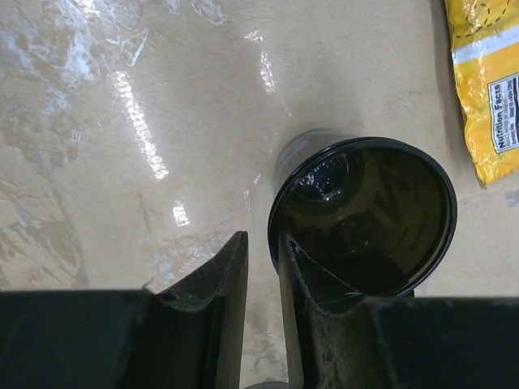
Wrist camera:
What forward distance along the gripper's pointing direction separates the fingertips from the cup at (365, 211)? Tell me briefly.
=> Approximately 5.3cm.
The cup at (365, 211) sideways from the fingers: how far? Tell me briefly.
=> That's 7.0cm to the right.
